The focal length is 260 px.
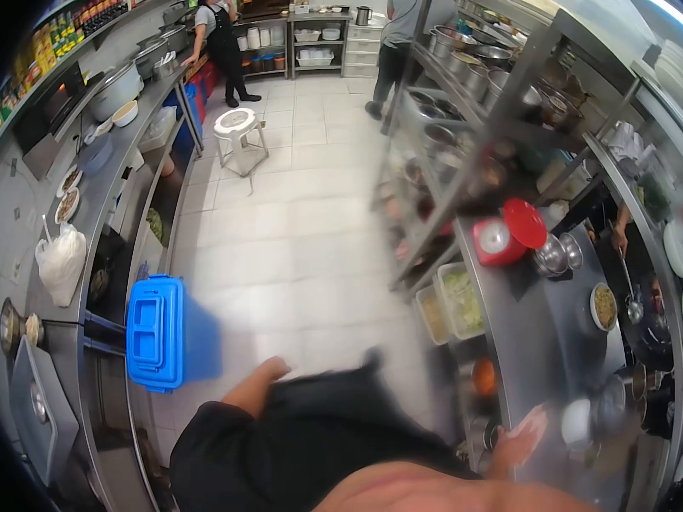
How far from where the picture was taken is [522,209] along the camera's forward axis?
2.048ft

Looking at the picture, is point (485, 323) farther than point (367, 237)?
No

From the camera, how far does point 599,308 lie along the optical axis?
617 mm

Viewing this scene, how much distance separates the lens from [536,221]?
1.983 ft

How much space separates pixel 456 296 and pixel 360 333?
61.1 centimetres

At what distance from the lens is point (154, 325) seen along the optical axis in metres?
0.82

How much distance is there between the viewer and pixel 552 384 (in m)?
0.54

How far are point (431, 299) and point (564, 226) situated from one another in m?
0.77

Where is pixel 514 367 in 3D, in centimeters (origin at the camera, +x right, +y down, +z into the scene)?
(48.6, 32.2, 57.9)

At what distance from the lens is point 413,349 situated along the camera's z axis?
135.5 cm

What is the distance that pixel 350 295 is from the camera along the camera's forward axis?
1.50 meters

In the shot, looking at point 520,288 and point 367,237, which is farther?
point 367,237

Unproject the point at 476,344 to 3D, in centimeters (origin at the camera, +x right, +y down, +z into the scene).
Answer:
(50.2, 33.9, 85.8)

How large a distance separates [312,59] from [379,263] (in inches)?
109.29

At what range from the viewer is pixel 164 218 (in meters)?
1.58

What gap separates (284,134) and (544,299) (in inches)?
94.15

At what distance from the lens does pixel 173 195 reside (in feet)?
5.54

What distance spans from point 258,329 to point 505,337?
47.57 inches

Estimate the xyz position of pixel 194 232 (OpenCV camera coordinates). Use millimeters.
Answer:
(-1135, -180, 1777)

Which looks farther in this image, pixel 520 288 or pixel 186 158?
pixel 186 158

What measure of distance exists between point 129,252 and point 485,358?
5.784 ft
